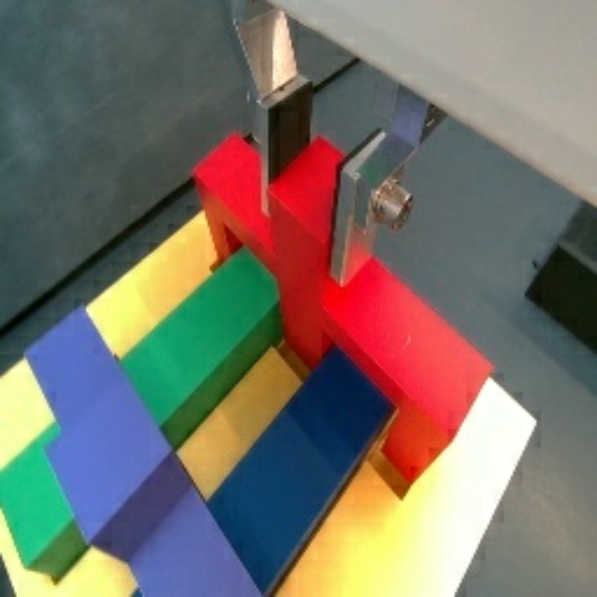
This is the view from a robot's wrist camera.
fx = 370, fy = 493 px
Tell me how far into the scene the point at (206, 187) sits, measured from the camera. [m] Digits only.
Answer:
0.190
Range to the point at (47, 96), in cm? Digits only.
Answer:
28.5
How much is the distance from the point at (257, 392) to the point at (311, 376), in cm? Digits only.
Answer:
4.0
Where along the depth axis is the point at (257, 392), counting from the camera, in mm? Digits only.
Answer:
207
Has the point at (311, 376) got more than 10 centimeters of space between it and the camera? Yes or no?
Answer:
yes
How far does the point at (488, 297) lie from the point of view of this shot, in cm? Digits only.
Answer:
30.4
